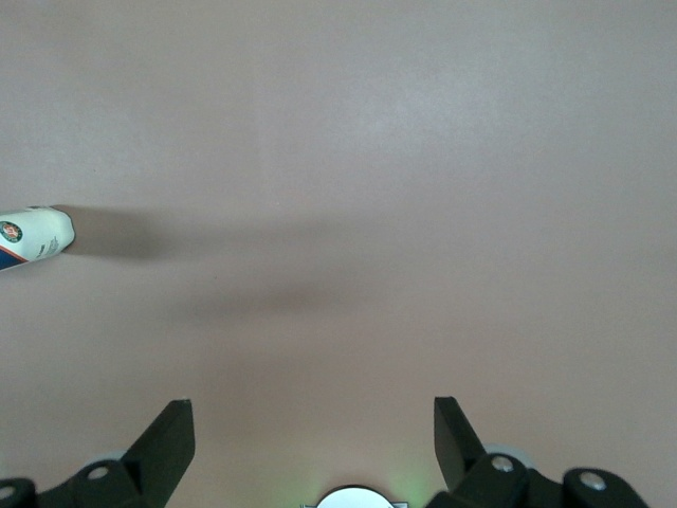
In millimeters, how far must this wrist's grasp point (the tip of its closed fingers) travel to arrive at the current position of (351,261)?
452

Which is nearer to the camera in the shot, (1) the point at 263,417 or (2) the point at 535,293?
(2) the point at 535,293

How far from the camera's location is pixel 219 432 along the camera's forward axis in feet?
2.272

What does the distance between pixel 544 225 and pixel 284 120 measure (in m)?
0.401

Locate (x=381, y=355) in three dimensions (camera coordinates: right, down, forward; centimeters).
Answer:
(6.4, 15.7, 64.8)

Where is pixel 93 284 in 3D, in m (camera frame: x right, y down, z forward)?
(-0.386, 0.044, 0.633)

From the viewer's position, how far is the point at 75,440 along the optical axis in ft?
2.315

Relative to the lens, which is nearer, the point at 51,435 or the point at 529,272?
the point at 529,272

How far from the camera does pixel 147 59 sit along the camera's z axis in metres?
0.552

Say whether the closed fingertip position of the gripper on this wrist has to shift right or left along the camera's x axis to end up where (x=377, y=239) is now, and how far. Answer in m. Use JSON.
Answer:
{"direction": "right", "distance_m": 0.064}

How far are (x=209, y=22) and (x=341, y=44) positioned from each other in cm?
17.6

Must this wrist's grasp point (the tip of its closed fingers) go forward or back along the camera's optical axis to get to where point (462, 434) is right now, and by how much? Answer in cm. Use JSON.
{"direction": "back", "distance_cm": 4.4}

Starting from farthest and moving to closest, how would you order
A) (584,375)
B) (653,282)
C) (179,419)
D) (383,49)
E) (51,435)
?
(51,435), (584,375), (653,282), (383,49), (179,419)

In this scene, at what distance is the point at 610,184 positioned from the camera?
572mm

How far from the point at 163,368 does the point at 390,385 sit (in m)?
0.372

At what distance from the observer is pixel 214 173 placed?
0.586 m

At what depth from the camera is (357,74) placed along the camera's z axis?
1.799ft

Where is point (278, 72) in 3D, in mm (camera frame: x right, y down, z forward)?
(-84, -248, 551)

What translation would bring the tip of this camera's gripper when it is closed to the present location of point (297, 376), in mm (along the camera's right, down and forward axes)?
(-59, 135, 498)

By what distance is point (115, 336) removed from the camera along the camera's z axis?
65.4 centimetres

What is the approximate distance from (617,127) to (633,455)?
53.6cm

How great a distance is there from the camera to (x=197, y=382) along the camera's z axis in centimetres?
67.0

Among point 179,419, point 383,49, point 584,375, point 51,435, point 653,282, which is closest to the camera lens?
point 179,419

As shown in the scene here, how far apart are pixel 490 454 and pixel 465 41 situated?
55.5 centimetres

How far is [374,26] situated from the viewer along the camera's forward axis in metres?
0.533

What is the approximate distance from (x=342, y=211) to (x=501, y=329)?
30.7 cm
